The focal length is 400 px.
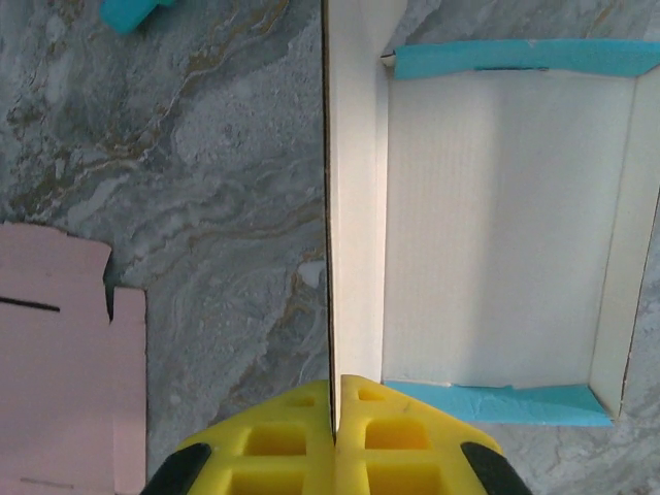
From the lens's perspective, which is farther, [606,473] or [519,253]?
[606,473]

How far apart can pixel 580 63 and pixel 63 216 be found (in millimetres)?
360

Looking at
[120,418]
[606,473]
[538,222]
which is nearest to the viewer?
[538,222]

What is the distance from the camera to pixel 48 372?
1.115 feet

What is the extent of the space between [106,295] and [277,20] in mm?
238

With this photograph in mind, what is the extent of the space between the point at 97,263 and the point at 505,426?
1.077 feet

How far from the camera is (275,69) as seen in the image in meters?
0.244

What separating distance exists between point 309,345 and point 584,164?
0.214 meters

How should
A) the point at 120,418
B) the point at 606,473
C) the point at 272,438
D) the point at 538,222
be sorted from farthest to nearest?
the point at 120,418
the point at 606,473
the point at 538,222
the point at 272,438

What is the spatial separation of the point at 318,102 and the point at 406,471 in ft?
0.733

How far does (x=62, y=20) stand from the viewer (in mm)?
261

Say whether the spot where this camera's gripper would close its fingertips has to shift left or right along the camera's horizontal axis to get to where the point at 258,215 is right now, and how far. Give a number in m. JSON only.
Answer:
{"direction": "left", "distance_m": 0.051}

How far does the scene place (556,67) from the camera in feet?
0.692

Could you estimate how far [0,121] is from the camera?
295mm

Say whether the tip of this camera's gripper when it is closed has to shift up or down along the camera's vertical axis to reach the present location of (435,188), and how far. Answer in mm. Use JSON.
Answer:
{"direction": "up", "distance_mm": 71}

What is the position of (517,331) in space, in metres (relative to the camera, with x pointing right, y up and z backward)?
(0.118, -0.053, -0.255)

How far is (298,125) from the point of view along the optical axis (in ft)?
0.827

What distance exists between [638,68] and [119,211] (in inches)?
13.21

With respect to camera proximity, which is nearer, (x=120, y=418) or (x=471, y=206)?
(x=471, y=206)

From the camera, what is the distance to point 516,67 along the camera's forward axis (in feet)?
0.700

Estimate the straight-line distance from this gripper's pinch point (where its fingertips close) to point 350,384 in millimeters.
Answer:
9

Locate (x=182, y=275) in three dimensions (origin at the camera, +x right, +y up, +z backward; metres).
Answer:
(-0.114, -0.021, -0.306)

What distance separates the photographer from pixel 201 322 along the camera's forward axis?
1.035 feet

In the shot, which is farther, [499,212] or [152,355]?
[152,355]

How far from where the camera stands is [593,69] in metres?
0.208

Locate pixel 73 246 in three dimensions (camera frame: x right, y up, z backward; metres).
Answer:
(-0.199, 0.001, -0.309)

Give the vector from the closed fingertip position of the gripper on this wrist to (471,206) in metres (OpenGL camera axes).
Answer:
(0.083, 0.060, -0.146)
